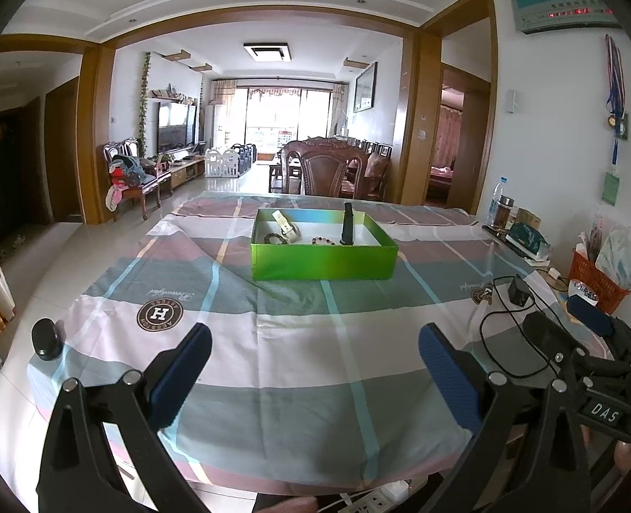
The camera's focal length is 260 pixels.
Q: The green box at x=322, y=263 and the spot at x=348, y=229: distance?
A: Approx. 0.18 m
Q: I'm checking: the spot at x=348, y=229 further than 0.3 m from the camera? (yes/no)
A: Yes
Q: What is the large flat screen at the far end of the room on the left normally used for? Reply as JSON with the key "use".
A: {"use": "watching television programmes and videos"}
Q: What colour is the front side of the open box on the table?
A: The front side of the box is green.
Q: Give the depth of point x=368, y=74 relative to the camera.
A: Approx. 3.57 m
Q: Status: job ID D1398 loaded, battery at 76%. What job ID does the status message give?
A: D1398
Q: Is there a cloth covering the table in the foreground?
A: Yes, a cloth covers the table.
